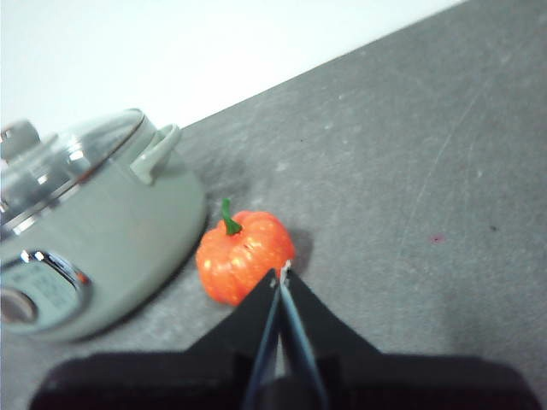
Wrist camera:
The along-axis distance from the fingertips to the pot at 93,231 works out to 18.4 centimeters.
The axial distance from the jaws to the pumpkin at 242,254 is 14.4 centimeters.
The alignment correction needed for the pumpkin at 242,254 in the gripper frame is 2.9 centimeters left and 7.0 centimeters down.
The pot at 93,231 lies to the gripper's left.
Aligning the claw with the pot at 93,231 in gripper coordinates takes 15.9 centimeters left and 7.0 centimeters down.
